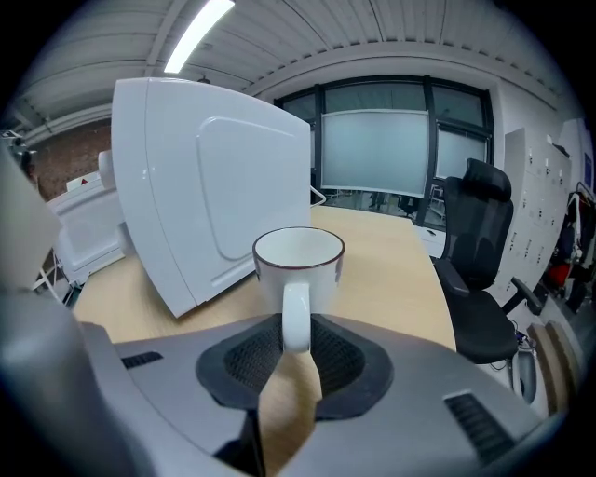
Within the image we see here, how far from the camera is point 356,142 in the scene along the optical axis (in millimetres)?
1815

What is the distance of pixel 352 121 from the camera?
1697 millimetres

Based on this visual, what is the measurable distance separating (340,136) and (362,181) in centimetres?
81.3

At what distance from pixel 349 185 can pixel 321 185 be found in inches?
19.67

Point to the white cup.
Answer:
[299,263]

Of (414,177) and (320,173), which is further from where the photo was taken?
(320,173)

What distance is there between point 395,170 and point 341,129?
1064mm

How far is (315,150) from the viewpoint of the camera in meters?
2.128

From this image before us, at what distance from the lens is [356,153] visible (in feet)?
6.208

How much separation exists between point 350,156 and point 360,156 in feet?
0.534

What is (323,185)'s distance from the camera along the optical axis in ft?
7.872

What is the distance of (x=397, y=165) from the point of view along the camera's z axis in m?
1.648

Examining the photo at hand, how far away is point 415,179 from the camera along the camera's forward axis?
1.570m

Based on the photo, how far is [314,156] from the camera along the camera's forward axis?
2269 mm

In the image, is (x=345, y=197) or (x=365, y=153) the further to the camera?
(x=345, y=197)

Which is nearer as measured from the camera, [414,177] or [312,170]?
[414,177]

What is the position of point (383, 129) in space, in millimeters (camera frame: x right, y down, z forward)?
(1267, -1659, 1535)

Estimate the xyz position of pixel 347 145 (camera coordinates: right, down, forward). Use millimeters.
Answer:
(821, -1557, 1906)
